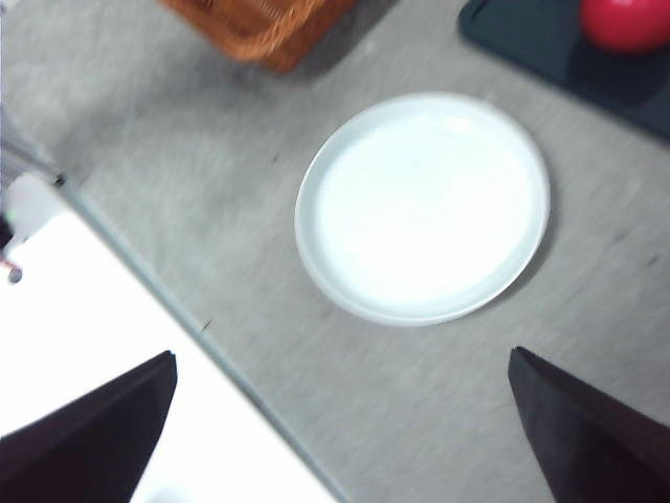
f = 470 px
- Swinging the camera to the right, is the dark tray at column 536, row 34 lost from view later or earlier than the middle of the current shot?
- later
- If the robot shifts sideways to the camera's left, does it go away from or toward the dark tray at column 536, row 34?
- away from
